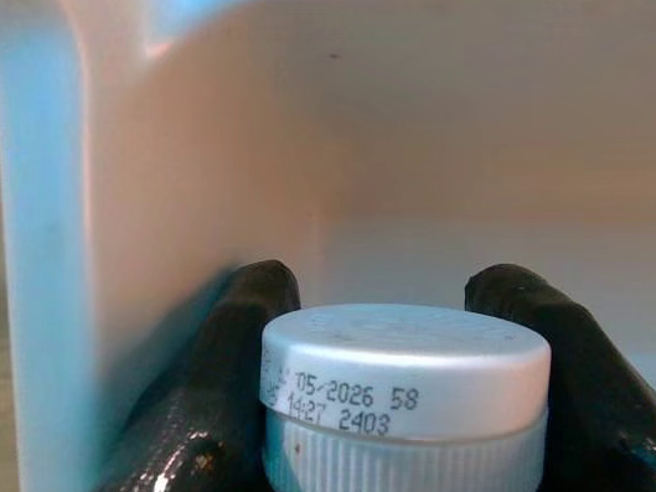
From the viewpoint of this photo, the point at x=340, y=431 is 5.4 centimeters away.
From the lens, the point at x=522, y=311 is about 7.5 centimeters away.
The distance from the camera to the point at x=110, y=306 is 6.5 centimeters.
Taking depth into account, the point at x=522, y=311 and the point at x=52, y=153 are 6.7 centimeters apart.
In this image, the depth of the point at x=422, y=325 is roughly 6.8 centimeters.
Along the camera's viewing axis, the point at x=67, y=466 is 6.4 centimeters out.
